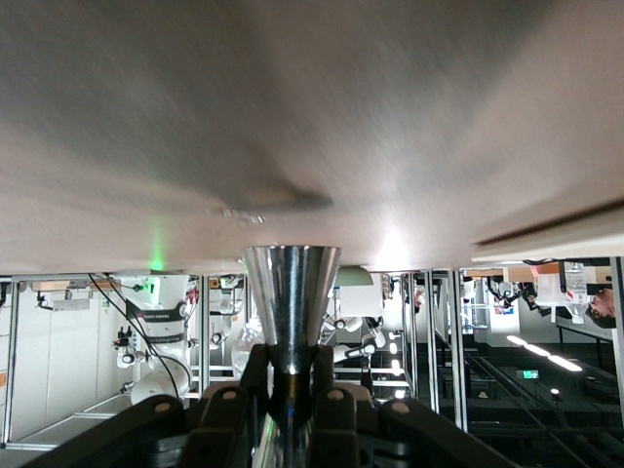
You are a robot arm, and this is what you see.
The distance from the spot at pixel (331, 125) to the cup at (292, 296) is 7 cm.
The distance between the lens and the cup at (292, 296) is 13 cm.
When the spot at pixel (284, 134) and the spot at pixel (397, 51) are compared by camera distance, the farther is the spot at pixel (284, 134).
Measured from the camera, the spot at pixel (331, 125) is 7 cm away.
